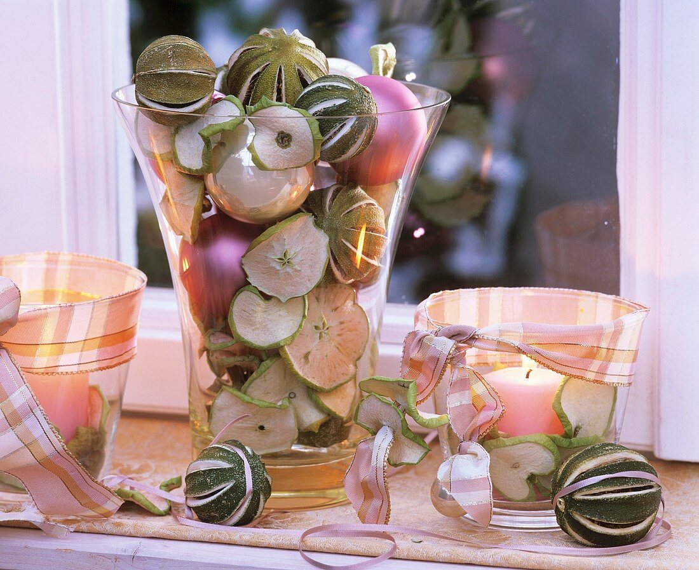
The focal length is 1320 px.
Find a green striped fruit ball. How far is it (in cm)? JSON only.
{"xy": [607, 497], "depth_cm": 71.3}
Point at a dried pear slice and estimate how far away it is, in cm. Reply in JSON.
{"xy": [328, 339], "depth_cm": 78.5}
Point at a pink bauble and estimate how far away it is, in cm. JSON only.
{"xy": [215, 265], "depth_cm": 77.1}
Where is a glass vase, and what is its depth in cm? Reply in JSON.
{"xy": [333, 299], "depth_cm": 78.2}
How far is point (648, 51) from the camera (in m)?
0.848
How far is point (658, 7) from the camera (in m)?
0.834
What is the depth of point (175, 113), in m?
0.737
